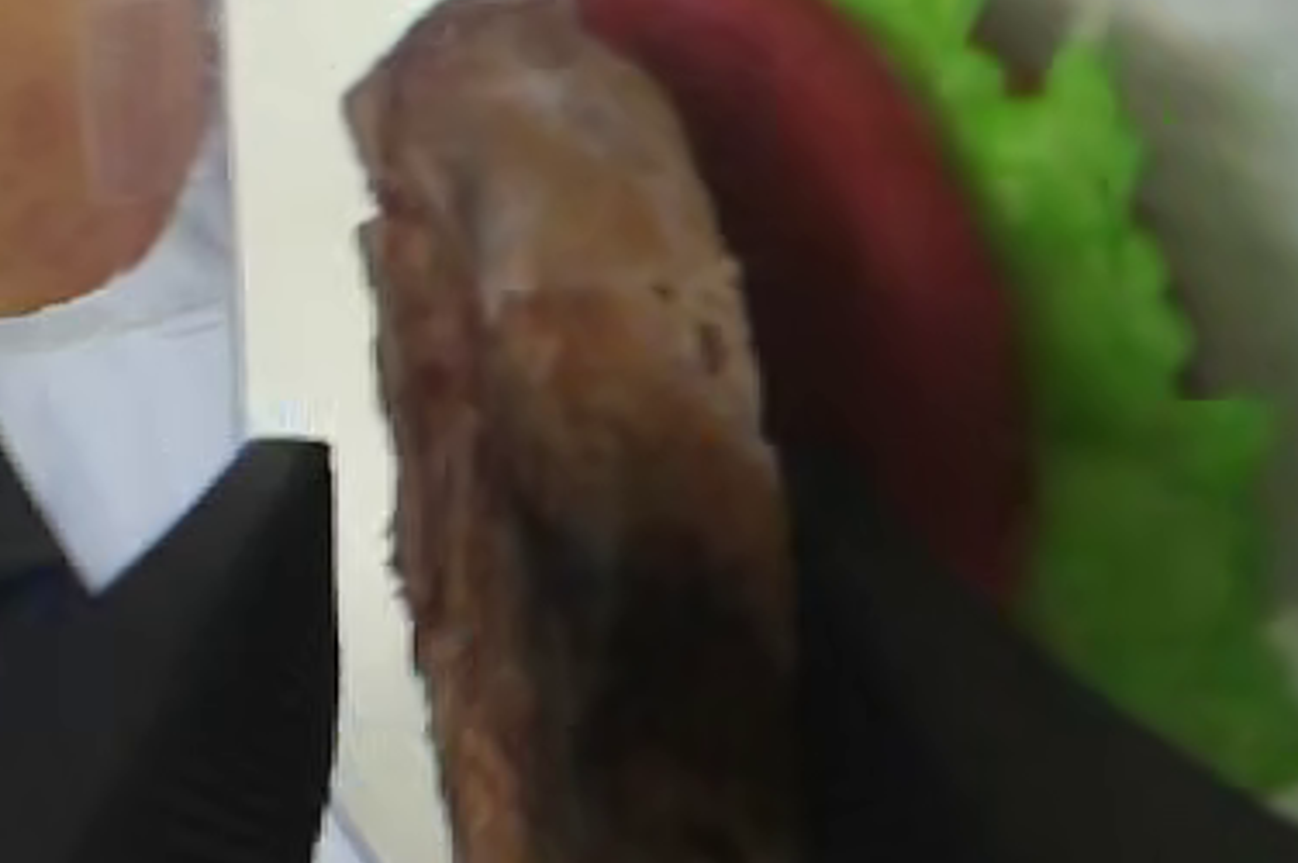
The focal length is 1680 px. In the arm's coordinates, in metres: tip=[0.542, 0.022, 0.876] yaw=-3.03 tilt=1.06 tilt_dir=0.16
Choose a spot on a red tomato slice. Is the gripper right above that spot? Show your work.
Red tomato slice: pixel (837, 233)
Going straight down, the gripper lands at: (819, 443)
Error right in the image ≈ -0.001 m
Error up in the image ≈ 0.017 m
Image right, in the arm's axes = (cos(yaw), sin(yaw)) = (cos(-3.03), sin(-3.03)) = (-0.994, -0.111)
Image up, in the arm's axes = (-sin(yaw), cos(yaw)) = (0.111, -0.994)
Move = error right × image right + error up × image up = -0.001 × (-0.994, -0.111) + 0.017 × (0.111, -0.994) = (0.003, -0.017) m
New position = tip + move = (0.542, 0.022) + (0.003, -0.017) = (0.545, 0.005) m
Length of the move = √(0.003² + (-0.017)²) = 0.017 m
Lined up (within 0.02 m)? 0.017 < 0.02, so yes
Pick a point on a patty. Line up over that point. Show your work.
Patty: pixel (571, 543)
Going straight down, the gripper lands at: (819, 443)
Error right in the image ≈ 0.014 m, ignoring height (the point only appears left of the landing spot because of the viewpoint)
Error up in the image ≈ 0.009 m, ignoring height (the point only appears below the landing spot because of the viewpoint)
Image right, in the arm's axes = (cos(yaw), sin(yaw)) = (cos(-3.03), sin(-3.03)) = (-0.994, -0.111)
Image up, in the arm's axes = (-sin(yaw), cos(yaw)) = (0.111, -0.994)
Move = error right × image right + error up × image up = 0.014 × (-0.994, -0.111) + 0.009 × (0.111, -0.994) = (-0.013, -0.010) m
New position = tip + move = (0.542, 0.022) + (-0.013, -0.010) = (0.529, 0.012) m
Length of the move = √((-0.013)² + (-0.010)²) = 0.016 m
Lined up before moving (within 0.02 m)? 0.016 < 0.02, so yes
